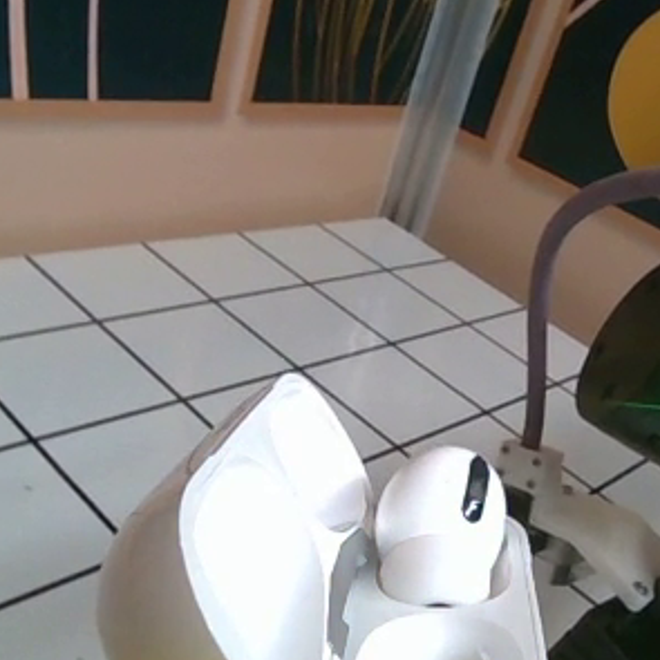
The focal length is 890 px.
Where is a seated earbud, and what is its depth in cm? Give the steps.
Pixel: (441, 506)
Endpoints: (374, 526), (504, 526)
Apparent span = 504 - 374 = 130 px
Physical span ≈ 1.5 cm
Distance from the camera = focal length * physical span / apparent span = 890 * 1.5 / 130 = 10.3 cm
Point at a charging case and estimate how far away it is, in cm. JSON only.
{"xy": [247, 618], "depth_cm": 6.9}
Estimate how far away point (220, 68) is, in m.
0.708
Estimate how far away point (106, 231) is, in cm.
70.7
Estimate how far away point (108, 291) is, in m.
0.641
